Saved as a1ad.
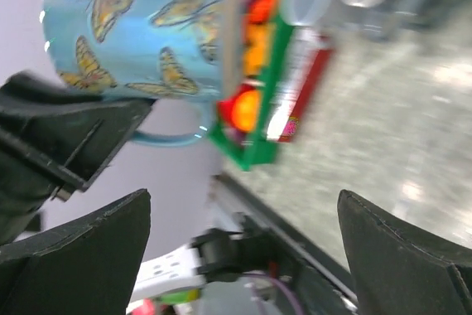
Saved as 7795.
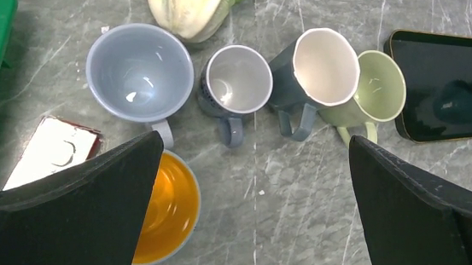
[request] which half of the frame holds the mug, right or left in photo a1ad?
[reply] left
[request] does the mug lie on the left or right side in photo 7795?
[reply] right
